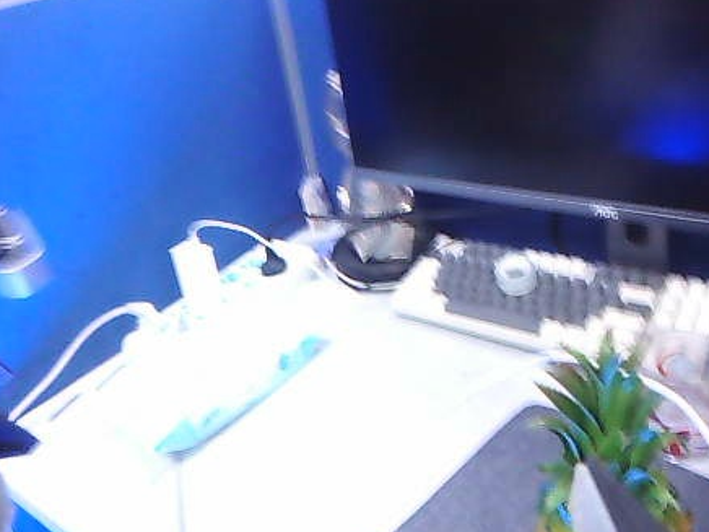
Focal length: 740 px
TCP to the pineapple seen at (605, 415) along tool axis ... 25.0 cm
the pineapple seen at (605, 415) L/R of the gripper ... Right
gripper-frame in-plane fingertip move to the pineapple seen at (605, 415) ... Right 15.3 cm, then down 27.2 cm
